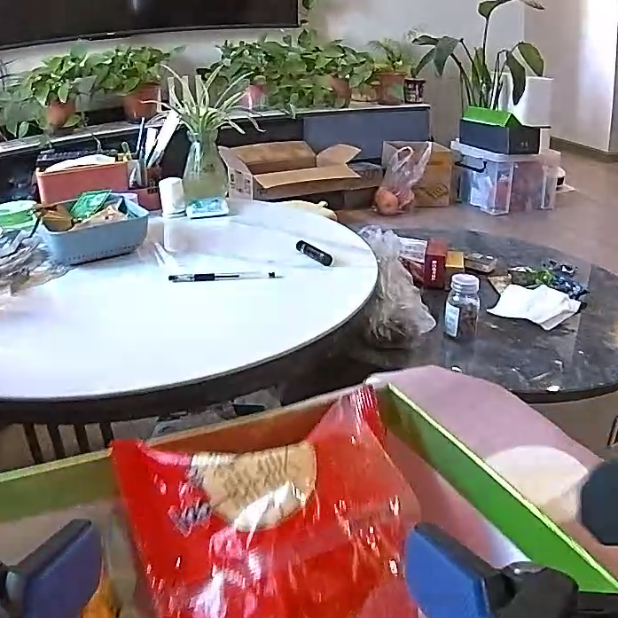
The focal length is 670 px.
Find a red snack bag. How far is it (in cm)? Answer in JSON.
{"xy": [277, 566], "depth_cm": 23.3}
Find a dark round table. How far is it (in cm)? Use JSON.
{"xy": [560, 335], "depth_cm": 89.0}
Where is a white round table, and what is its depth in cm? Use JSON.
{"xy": [108, 335], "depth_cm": 75.2}
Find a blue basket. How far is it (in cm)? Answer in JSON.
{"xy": [95, 233], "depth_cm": 94.8}
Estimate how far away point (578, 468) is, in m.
0.35
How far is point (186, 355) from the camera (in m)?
0.70
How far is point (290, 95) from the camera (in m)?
2.43
